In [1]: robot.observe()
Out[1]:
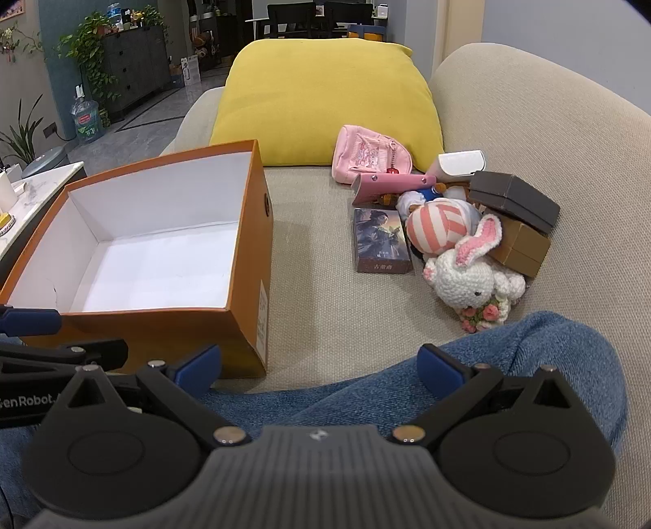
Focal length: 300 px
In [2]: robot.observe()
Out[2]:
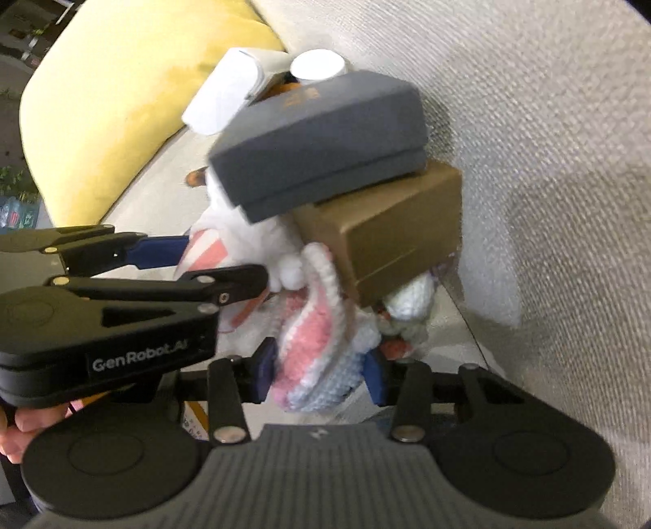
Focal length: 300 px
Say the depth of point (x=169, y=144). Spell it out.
Thirty-three centimetres
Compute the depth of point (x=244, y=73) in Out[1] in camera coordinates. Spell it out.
Forty-seven centimetres
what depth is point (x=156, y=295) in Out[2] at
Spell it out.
Ten centimetres
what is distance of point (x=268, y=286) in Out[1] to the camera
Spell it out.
Thirty-one centimetres
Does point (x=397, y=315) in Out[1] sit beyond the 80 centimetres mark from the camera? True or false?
False
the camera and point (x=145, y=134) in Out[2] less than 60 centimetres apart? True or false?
True
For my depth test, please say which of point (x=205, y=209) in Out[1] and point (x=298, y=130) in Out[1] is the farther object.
Point (x=298, y=130) in Out[1]
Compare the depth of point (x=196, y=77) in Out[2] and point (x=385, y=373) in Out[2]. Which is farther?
Point (x=196, y=77) in Out[2]
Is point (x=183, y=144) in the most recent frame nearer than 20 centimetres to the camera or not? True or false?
False
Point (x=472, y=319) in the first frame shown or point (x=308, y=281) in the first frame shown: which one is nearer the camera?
Point (x=472, y=319) in the first frame shown
